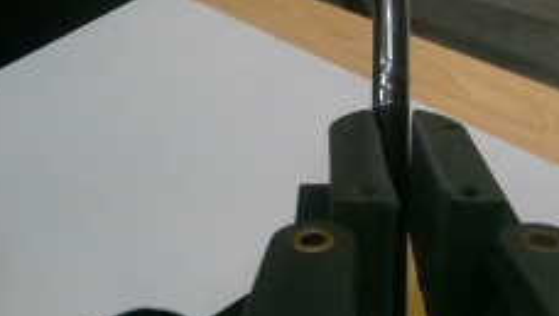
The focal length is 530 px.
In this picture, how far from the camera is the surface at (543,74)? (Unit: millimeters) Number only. 1351
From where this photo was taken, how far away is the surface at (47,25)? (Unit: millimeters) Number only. 971
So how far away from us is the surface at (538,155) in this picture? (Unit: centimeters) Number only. 37.5
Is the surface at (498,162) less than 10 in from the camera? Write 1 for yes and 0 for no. 0
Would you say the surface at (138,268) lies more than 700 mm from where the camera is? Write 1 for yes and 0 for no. 0
